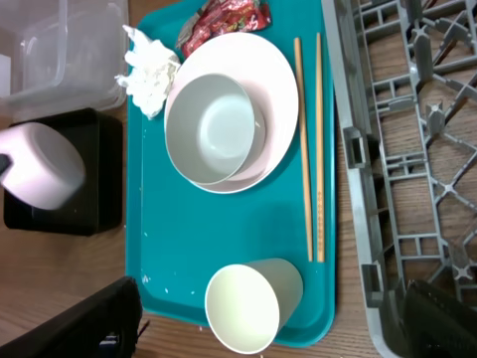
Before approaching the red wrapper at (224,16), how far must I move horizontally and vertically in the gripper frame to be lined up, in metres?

0.06 m left; 0.09 m up

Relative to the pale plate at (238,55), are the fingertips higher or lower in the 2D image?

Lower

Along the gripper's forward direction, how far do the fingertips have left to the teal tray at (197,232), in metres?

0.27 m

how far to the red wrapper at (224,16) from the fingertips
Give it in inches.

14 in

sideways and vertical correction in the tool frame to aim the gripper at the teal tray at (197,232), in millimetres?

96 mm left; 163 mm down

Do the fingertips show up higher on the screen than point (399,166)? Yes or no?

No

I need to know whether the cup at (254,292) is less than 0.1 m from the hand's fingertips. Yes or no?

No

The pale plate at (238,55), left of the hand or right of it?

Left

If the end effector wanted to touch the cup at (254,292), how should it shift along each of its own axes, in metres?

0.02 m left; 0.14 m down; 0.15 m forward

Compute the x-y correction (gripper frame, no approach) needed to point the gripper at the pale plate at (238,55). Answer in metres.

0.04 m left; 0.04 m up

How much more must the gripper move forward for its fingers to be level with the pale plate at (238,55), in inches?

13 in

